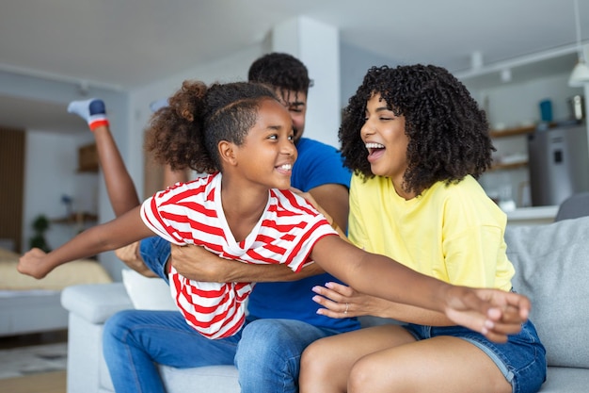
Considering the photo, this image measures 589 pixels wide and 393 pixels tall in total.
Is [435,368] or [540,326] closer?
[435,368]

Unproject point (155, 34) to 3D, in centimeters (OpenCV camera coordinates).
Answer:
(-128, -150, 507)

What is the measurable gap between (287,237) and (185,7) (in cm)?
368

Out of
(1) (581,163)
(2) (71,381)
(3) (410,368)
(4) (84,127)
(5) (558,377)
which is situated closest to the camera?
(3) (410,368)

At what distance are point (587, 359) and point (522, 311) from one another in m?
0.87

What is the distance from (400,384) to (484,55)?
18.1 ft

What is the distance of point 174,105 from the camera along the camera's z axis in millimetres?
1453

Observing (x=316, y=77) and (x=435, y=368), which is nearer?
(x=435, y=368)

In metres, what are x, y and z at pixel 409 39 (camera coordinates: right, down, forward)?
(1.14, -1.56, 5.43)

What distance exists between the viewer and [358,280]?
3.51ft

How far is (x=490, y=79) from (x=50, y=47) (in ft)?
15.5

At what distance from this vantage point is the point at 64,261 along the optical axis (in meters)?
1.64

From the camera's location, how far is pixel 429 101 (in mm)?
1351

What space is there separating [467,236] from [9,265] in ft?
15.2

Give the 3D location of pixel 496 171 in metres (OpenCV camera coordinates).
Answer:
(2.38, -0.30, 6.47)

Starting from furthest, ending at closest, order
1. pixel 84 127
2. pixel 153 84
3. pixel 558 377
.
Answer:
pixel 84 127
pixel 153 84
pixel 558 377

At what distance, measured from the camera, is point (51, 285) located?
16.2ft

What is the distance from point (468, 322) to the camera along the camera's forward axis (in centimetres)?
81

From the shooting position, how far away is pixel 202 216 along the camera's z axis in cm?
132

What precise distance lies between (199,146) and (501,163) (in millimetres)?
5453

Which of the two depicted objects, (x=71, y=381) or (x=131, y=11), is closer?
(x=71, y=381)

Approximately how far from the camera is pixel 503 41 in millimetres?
5484

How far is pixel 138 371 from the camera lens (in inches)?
63.4
